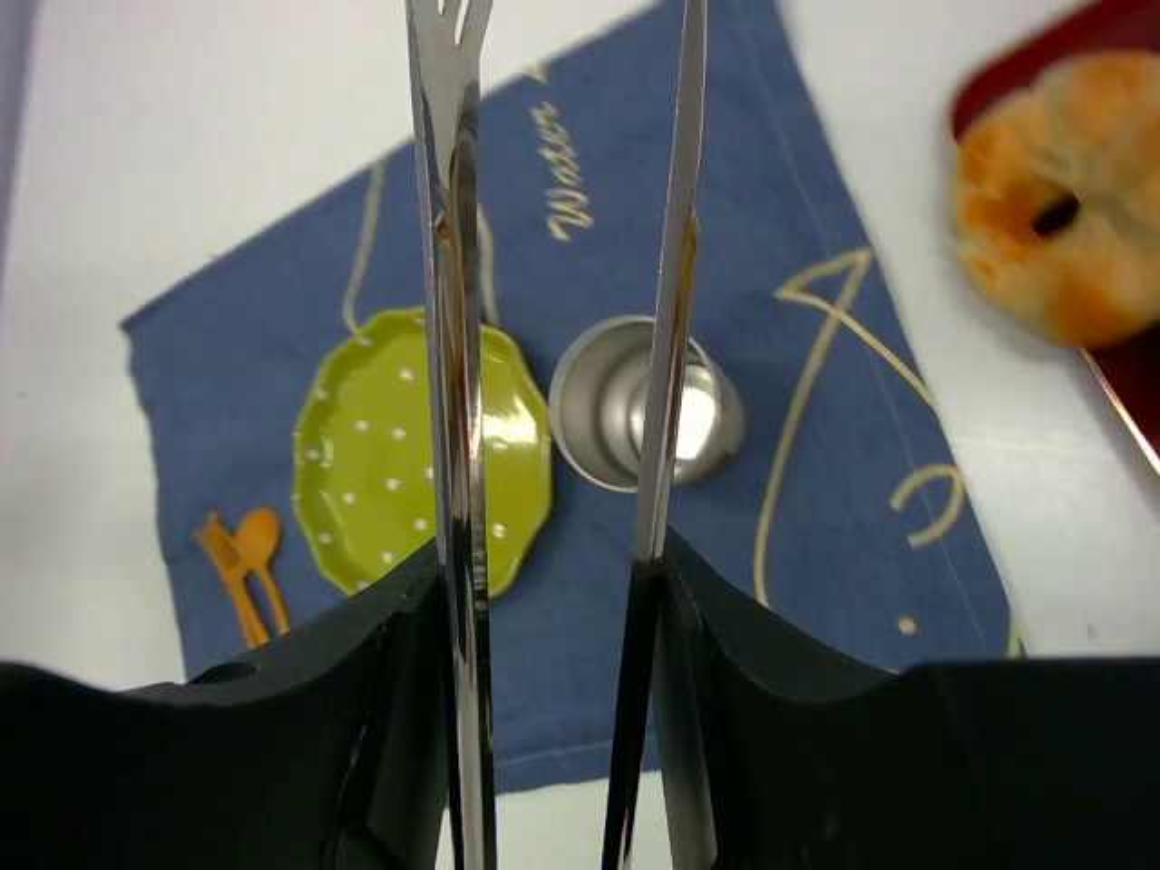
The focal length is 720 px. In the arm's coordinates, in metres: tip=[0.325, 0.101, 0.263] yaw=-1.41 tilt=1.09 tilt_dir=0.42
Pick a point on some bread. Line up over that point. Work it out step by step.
Bread: at (1057, 171)
Where the gripper would land: (783, 541)
Gap right in the image: about 0.125 m
Gap up in the image: about 0.141 m
Image right, in the arm's axes = (cos(yaw), sin(yaw)) = (cos(-1.41), sin(-1.41)) = (0.160, -0.987)
Image up, in the arm's axes = (-sin(yaw), cos(yaw)) = (0.987, 0.160)
Move = gap right * image right + gap up * image up = 0.125 * (0.160, -0.987) + 0.141 * (0.987, 0.160) = (0.159, -0.101) m
New position = tip + move = (0.325, 0.101) + (0.159, -0.101) = (0.484, 0.000) m
Distance to move = sqrt(0.159^2 + (-0.101)^2) = 0.188 m
Lined up already (within 0.02 m)? 0.188 >= 0.02, so no
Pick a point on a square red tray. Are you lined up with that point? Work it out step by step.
Square red tray: at (1126, 370)
Where the gripper would land: (783, 541)
Gap right in the image: about 0.147 m
Gap up in the image: about 0.067 m
Image right, in the arm's axes = (cos(yaw), sin(yaw)) = (cos(-1.41), sin(-1.41)) = (0.160, -0.987)
Image up, in the arm's axes = (-sin(yaw), cos(yaw)) = (0.987, 0.160)
Move = gap right * image right + gap up * image up = 0.147 * (0.160, -0.987) + 0.067 * (0.987, 0.160) = (0.090, -0.134) m
New position = tip + move = (0.325, 0.101) + (0.090, -0.134) = (0.415, -0.033) m
Distance to move = sqrt(0.090^2 + (-0.134)^2) = 0.161 m
Lined up (within 0.02 m)? 0.161 >= 0.02, so no
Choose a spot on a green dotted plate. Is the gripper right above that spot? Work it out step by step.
Green dotted plate: at (365, 490)
Where the gripper would land: (783, 541)
Gap right in the image: about -0.263 m
Gap up in the image: about 0.038 m
Image right, in the arm's axes = (cos(yaw), sin(yaw)) = (cos(-1.41), sin(-1.41)) = (0.160, -0.987)
Image up, in the arm's axes = (-sin(yaw), cos(yaw)) = (0.987, 0.160)
Move = gap right * image right + gap up * image up = -0.263 * (0.160, -0.987) + 0.038 * (0.987, 0.160) = (-0.005, 0.266) m
New position = tip + move = (0.325, 0.101) + (-0.005, 0.266) = (0.320, 0.367) m
Distance to move = sqrt((-0.005)^2 + 0.266^2) = 0.266 m
Lined up (within 0.02 m)? 0.266 >= 0.02, so no
